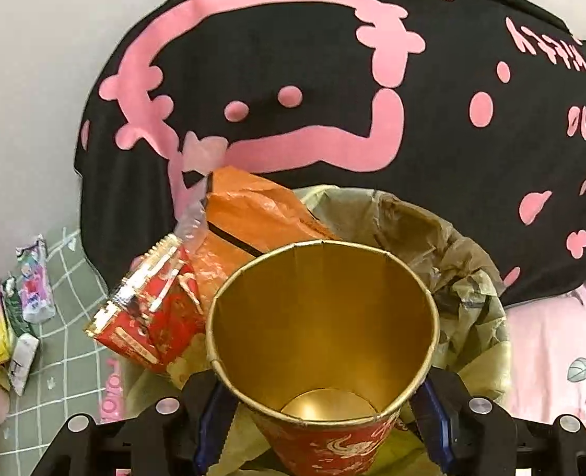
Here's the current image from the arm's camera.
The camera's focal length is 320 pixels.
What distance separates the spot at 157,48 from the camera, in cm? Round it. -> 25
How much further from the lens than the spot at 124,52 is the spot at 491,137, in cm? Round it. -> 7
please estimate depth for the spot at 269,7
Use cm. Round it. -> 24
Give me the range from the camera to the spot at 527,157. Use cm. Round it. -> 35
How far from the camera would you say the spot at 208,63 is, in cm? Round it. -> 24
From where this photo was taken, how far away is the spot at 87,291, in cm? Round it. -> 31
